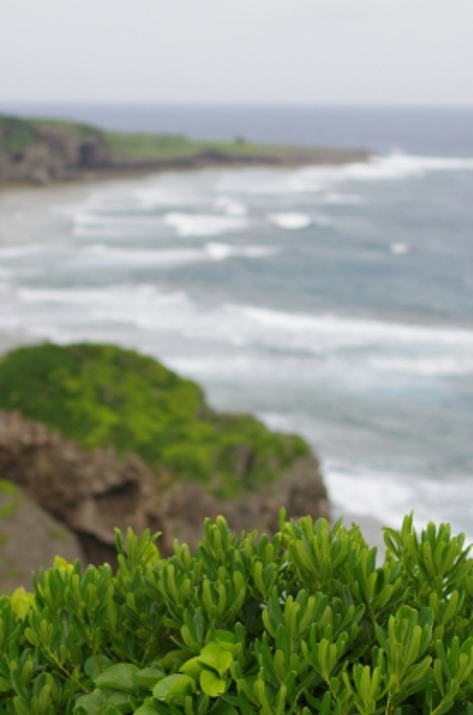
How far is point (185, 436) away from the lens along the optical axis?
19.2 metres

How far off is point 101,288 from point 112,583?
4659 centimetres

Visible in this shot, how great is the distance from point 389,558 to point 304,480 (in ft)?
49.5

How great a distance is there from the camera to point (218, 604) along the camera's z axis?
4.00 meters

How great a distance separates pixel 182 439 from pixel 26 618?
1473 centimetres

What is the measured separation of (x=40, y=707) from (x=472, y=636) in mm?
1827

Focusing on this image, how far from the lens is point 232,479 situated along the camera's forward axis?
18.6 metres

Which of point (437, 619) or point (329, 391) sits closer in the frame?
point (437, 619)

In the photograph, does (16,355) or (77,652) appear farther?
(16,355)

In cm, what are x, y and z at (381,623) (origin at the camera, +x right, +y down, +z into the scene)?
(63, 115, 401)

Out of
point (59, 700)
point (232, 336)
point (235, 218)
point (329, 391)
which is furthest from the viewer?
point (235, 218)

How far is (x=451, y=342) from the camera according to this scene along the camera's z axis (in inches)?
1695

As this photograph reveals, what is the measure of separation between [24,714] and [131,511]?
14.9 meters

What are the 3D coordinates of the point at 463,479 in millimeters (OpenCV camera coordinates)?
(6832, 3671, 28227)

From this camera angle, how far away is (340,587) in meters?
4.06

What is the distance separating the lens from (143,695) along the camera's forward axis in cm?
390

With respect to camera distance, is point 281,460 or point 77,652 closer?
point 77,652

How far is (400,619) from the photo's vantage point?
3.55 meters

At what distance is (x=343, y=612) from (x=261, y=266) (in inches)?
2163

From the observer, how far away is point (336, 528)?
4356mm

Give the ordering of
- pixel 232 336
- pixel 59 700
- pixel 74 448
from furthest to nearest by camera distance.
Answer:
1. pixel 232 336
2. pixel 74 448
3. pixel 59 700

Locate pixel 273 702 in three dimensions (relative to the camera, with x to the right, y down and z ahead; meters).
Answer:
(0.14, 1.29, 3.46)

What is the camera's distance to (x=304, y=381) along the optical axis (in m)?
36.2
